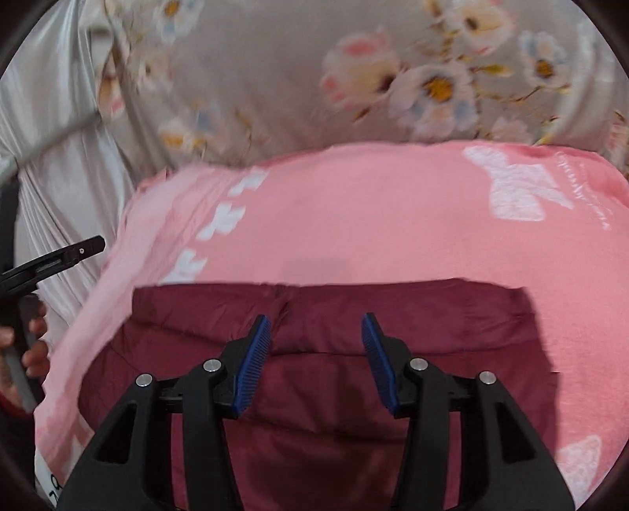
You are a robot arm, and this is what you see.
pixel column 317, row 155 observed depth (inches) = 22
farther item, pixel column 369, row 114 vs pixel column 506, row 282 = pixel column 369, row 114
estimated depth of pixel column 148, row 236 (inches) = 20
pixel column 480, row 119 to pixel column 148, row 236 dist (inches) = 34
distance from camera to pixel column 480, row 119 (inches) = 16
